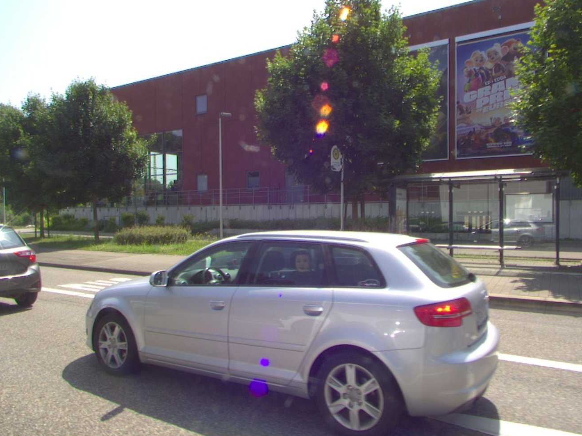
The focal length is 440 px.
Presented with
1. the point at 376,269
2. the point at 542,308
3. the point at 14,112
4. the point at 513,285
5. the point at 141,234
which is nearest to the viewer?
the point at 376,269

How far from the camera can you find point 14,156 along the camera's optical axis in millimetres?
24752

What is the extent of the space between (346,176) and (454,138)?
1254cm

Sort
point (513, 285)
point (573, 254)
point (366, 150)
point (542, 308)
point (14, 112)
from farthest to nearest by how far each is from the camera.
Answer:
point (14, 112), point (573, 254), point (366, 150), point (513, 285), point (542, 308)

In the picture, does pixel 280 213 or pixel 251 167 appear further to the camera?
pixel 251 167

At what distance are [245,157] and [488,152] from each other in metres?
16.1

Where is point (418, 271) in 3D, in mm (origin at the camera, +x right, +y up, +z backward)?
(886, -356, -3038)

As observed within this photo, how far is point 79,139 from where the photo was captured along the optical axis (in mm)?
21400

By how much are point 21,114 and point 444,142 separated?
2399 cm

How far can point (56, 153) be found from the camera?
882 inches

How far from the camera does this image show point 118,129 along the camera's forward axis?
22.3 meters

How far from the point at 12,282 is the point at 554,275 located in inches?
437

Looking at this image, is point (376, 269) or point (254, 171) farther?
point (254, 171)

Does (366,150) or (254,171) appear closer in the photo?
(366,150)

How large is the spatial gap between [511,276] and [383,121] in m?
5.24

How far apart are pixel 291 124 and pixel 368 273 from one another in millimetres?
10567

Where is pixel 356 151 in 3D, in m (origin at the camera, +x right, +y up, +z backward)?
(2.16, 2.10, -14.37)

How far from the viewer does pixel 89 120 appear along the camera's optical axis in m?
21.9

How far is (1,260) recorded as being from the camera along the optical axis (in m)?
7.26

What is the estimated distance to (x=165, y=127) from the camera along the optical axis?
35.7 metres

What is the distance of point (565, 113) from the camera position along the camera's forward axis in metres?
10.2

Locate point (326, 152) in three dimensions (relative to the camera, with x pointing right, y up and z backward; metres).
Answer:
(1.05, 1.89, -13.17)

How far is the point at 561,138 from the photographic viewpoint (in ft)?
33.4
